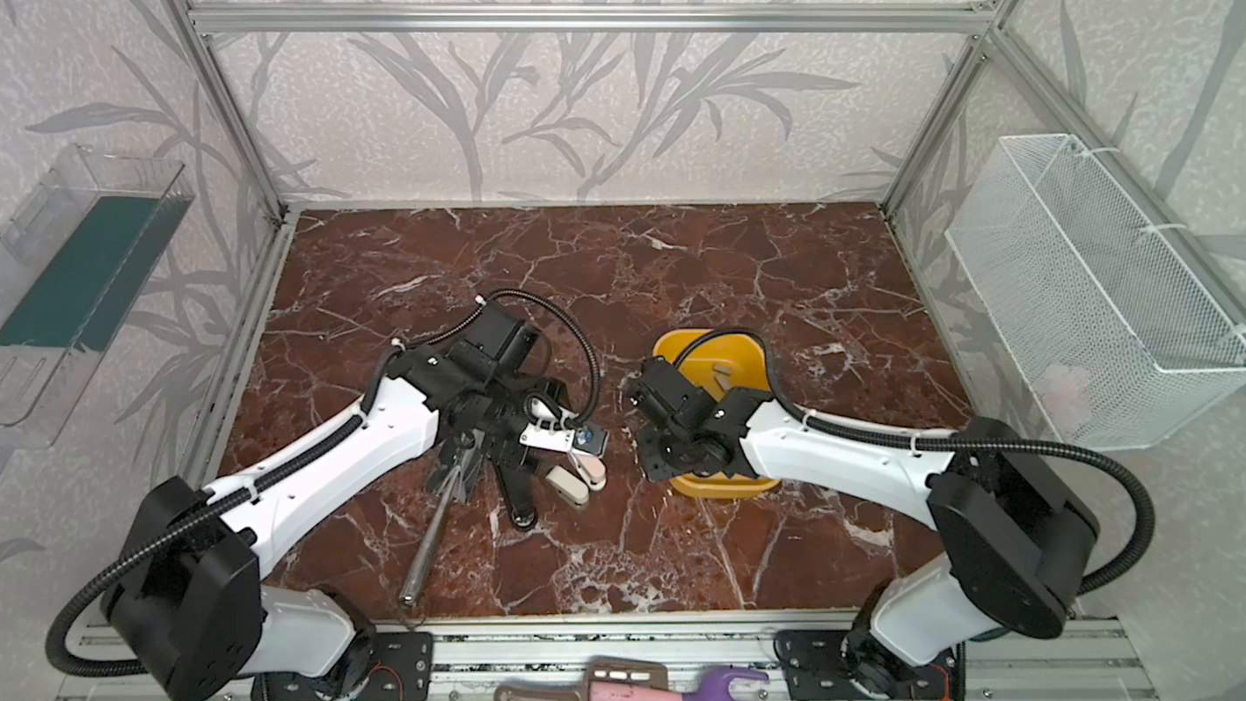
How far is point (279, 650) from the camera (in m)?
0.55
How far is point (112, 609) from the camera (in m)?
0.44
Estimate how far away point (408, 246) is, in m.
1.17
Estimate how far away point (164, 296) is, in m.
0.95
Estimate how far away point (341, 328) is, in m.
1.06
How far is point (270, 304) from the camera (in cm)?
109.5
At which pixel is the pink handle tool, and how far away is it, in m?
(600, 694), 0.707 m
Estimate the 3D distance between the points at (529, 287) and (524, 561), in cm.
44.6
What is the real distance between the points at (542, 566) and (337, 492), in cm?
42.7
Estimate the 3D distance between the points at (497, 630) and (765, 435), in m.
0.43
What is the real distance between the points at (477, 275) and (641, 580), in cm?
55.1
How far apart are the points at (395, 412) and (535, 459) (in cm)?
25.3
